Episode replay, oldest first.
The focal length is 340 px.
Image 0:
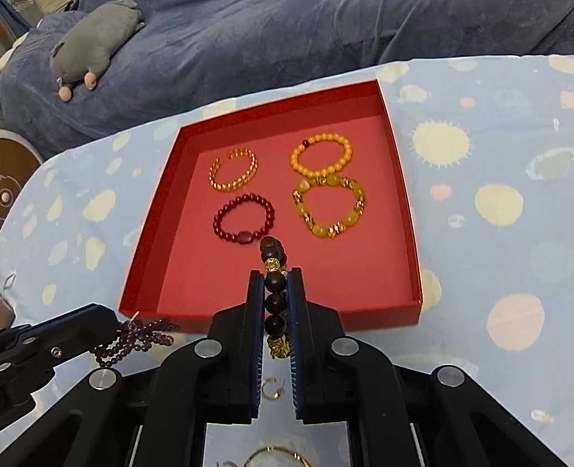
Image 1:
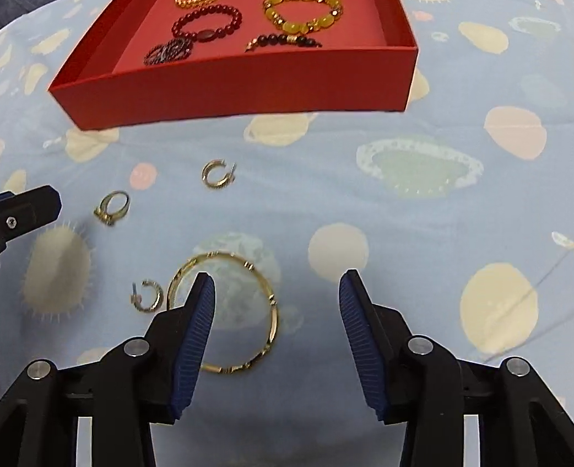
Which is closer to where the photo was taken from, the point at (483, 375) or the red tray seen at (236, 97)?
point at (483, 375)
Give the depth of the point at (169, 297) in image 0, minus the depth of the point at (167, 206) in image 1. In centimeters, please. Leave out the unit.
13.1
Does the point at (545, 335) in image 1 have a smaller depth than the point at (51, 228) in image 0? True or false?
True
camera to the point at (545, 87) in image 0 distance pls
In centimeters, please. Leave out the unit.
29.9
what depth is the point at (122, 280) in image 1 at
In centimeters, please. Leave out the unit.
17.4
